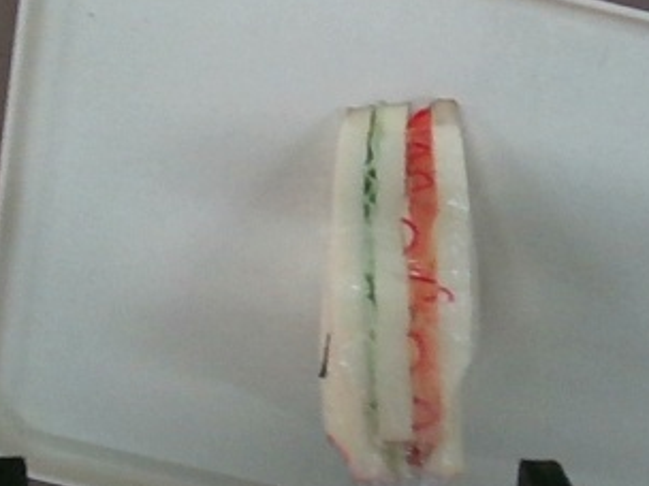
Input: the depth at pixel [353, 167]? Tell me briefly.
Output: 0.324 m or so.
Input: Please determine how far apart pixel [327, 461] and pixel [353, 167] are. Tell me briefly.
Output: Looks like 0.145 m.
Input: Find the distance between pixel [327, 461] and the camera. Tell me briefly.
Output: Maybe 0.386 m.
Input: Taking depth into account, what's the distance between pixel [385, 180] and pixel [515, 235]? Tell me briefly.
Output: About 0.069 m, straight-line.
